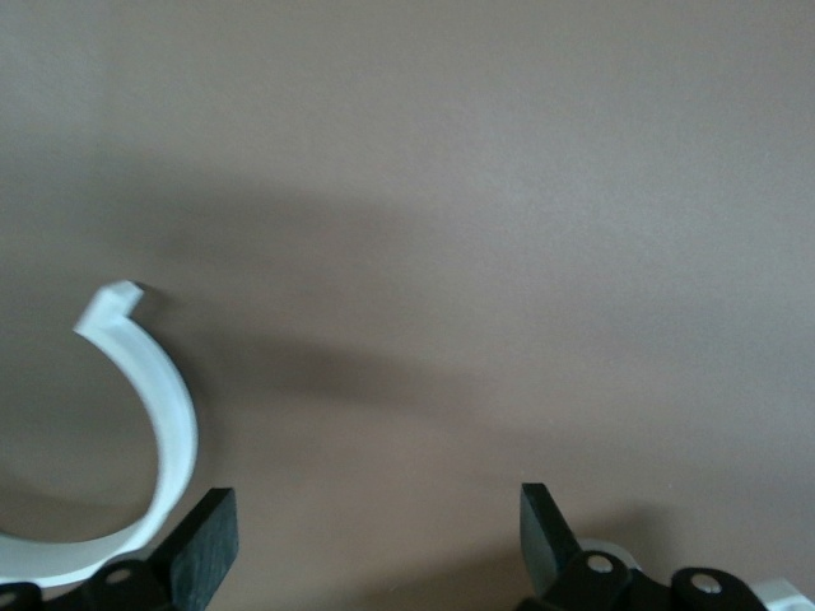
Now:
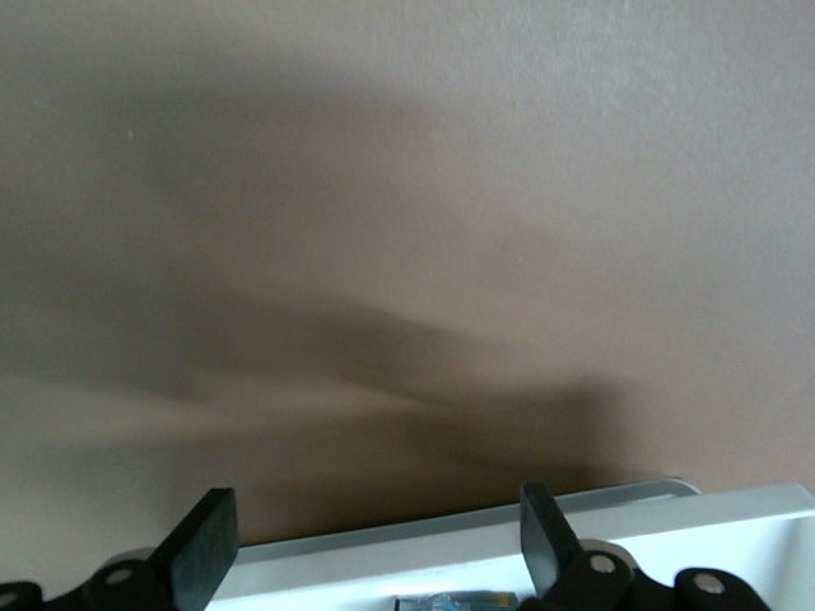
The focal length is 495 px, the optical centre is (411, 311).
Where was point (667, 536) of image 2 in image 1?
out of view
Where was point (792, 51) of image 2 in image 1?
[757, 509]
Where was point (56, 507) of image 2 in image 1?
out of view
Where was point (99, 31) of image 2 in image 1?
[383, 541]
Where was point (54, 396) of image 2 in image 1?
out of view
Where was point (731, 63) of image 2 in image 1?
[726, 517]
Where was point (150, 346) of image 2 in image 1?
out of view
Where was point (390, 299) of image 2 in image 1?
out of view
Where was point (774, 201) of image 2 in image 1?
[771, 579]
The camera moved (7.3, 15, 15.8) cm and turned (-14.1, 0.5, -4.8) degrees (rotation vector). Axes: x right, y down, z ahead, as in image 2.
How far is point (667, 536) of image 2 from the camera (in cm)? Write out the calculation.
Match in image 1: out of view, so can't triangulate
Depth: about 17.1 cm
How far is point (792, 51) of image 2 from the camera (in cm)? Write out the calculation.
Match in image 1: (757, 509)
Lens distortion: small
Without the rotation = (757, 509) rotated by (14.1, -0.5, 4.8) degrees = (716, 403)
Shift in y = 403 - 51 = 352 px
Pixels from centre = 403 - 311 = 92 px
Depth = (focal length * move down - pixels from centre * move ahead) / shift = (495 * 15 - 92 * 15.8) / 352 = (7425 - 1453.6) / 352 = 5971.4 / 352 = 17.0 cm
